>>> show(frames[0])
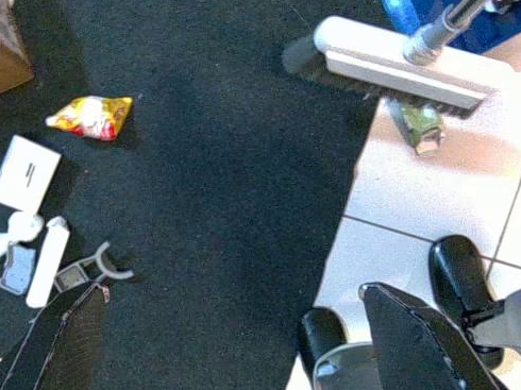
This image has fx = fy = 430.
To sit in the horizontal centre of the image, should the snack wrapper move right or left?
Right

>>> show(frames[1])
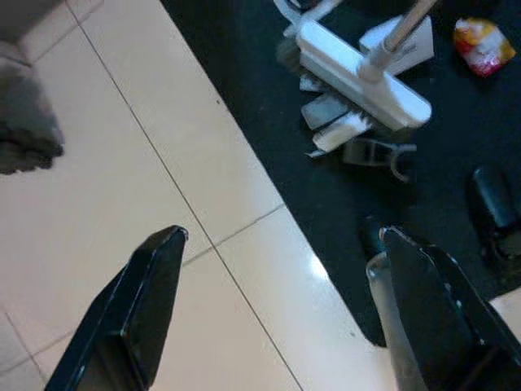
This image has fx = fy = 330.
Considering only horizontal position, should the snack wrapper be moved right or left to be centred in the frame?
Left

